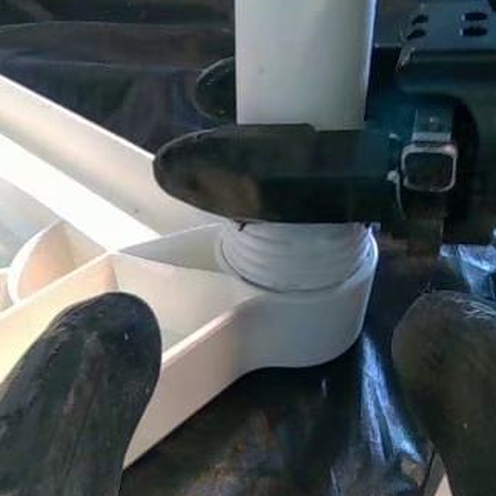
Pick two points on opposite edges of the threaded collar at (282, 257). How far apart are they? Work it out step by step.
Actual size ≈ 4.3 cm
Edge pixels: (217, 256), (359, 259)
Size in pixels = sqrt((359 - 217)^2 + (259 - 256)^2) = 142 px
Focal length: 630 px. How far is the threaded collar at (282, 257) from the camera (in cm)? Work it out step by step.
Depth = focal length * actual size / size in pixels = 630 * 4.3 / 142 = 19.1 cm
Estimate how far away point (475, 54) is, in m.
0.139
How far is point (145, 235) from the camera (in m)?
0.225
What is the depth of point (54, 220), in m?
0.216
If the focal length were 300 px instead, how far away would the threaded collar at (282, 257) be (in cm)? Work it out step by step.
Depth = focal length * actual size / size in pixels = 300 * 4.3 / 142 = 9.1 cm
